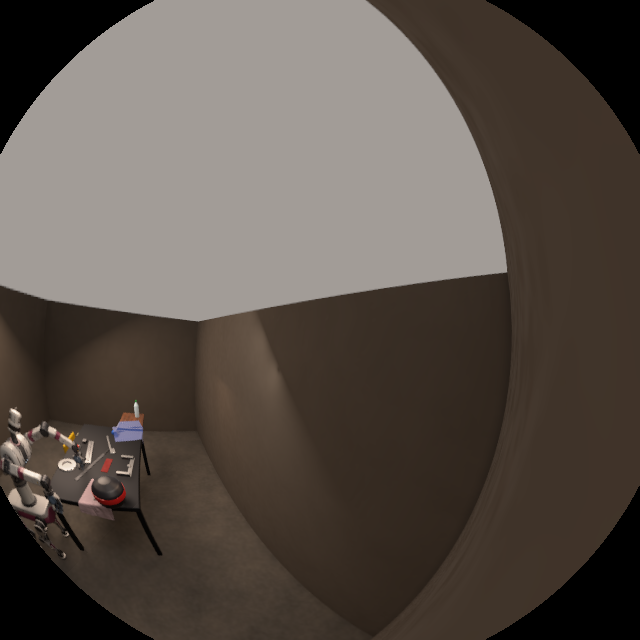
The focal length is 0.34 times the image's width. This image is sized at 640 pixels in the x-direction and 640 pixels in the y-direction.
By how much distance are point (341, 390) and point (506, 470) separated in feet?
2.79

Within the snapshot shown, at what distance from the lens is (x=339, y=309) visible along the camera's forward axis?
3.148 feet

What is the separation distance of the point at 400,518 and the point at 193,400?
177.70 inches

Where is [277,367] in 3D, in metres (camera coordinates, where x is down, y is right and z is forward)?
(0.295, -0.264, 1.311)

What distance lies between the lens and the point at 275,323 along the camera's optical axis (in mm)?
1389

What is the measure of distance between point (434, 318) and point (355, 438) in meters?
0.56

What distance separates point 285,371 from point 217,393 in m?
1.69

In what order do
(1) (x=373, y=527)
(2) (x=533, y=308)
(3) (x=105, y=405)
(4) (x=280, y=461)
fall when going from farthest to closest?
(3) (x=105, y=405), (4) (x=280, y=461), (1) (x=373, y=527), (2) (x=533, y=308)

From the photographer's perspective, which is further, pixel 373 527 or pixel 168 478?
pixel 168 478

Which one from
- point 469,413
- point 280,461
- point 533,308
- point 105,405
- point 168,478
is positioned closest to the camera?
point 533,308

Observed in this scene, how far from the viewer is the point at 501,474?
0.277 ft

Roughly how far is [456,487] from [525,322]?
0.70 metres

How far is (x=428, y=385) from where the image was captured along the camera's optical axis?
2.000 feet

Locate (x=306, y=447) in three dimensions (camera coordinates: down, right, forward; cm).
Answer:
(67.7, -7.2, 101.5)

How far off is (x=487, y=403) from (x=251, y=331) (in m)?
1.61

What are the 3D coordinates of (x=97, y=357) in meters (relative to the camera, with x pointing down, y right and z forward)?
(0.713, -4.228, 2.519)

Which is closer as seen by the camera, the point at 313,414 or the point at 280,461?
the point at 313,414

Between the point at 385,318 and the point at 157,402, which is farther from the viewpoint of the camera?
the point at 157,402

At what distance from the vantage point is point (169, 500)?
154.6 cm

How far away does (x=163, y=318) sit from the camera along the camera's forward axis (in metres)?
3.52

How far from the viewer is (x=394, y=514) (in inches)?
22.52

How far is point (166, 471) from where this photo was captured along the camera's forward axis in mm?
2100

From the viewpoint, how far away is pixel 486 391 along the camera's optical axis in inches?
18.24
